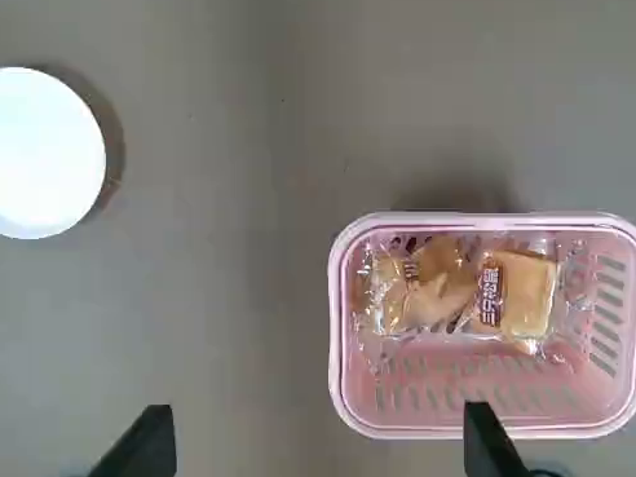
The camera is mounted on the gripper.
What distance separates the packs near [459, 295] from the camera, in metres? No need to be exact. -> Around 0.51 m.
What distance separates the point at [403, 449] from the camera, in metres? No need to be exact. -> Around 0.60 m.
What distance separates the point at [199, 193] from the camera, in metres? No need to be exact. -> Around 0.57 m.
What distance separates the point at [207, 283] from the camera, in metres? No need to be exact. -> Around 0.59 m.
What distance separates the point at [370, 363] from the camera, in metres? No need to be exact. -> Around 0.49 m.
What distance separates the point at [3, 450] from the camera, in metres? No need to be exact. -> Around 0.64 m.
